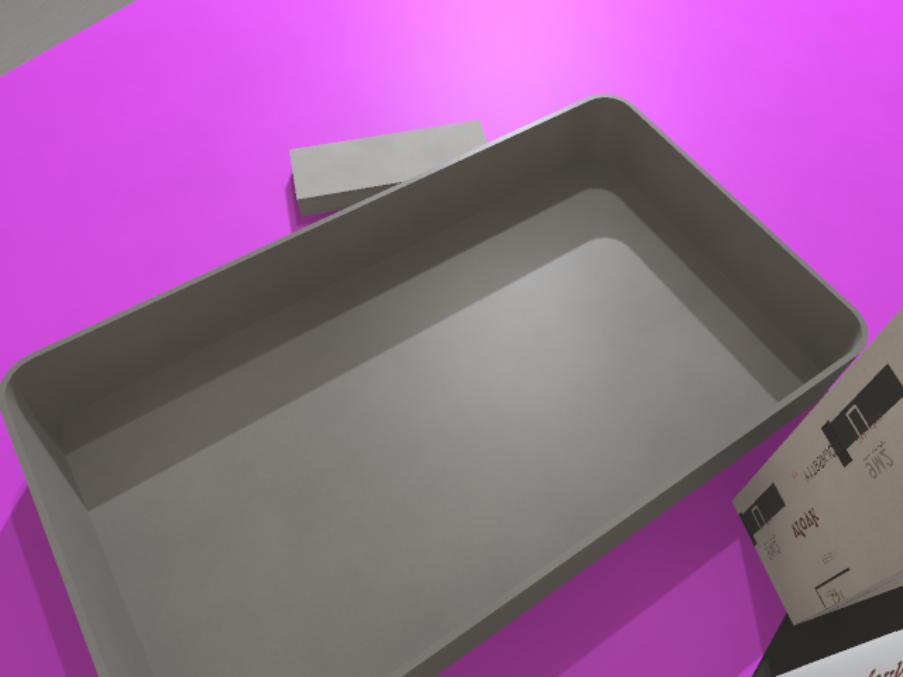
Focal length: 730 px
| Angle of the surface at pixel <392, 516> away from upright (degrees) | 90° |
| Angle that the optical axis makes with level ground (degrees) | 59° |
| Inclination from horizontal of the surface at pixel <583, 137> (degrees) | 90° |
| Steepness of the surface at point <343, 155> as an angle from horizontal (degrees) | 0° |
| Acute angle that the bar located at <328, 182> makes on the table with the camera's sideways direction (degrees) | 12° |
